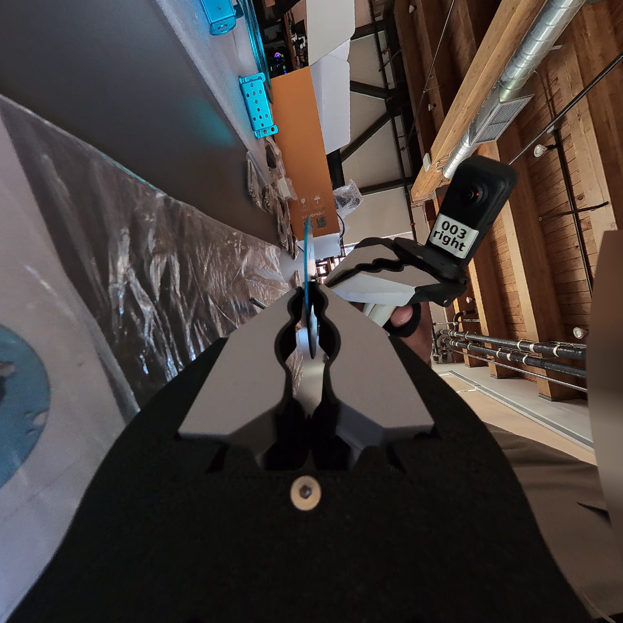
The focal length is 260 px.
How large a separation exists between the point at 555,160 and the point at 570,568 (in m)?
4.273

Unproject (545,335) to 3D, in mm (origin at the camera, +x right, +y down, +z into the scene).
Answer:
(2992, 301, 3345)

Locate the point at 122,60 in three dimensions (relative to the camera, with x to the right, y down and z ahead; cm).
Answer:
(-8.1, -10.8, 11.2)

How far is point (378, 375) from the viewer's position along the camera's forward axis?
0.080 metres

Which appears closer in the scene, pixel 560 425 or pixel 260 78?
pixel 260 78

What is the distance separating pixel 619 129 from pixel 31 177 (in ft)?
12.201

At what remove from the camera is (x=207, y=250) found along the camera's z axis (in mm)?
156

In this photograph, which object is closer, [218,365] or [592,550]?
[218,365]

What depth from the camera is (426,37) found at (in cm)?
465.8

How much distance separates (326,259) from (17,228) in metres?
2.177

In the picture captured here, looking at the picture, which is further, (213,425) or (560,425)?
(560,425)

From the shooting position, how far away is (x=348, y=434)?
0.234 feet

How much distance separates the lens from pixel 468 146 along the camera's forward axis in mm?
3516

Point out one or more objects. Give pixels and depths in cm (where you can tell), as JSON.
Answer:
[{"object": "disc", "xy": [307, 256], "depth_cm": 11.7}, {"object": "dark grey table", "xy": [101, 84], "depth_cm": 9.9}, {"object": "crinkled clear plastic bag", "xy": [168, 269]}, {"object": "orange box", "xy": [300, 152], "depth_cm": 46.3}]

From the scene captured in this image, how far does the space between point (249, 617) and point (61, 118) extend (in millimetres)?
131

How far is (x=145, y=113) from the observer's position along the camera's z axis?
0.122 m

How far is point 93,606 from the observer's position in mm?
38

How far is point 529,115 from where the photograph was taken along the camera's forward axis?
10.543 ft
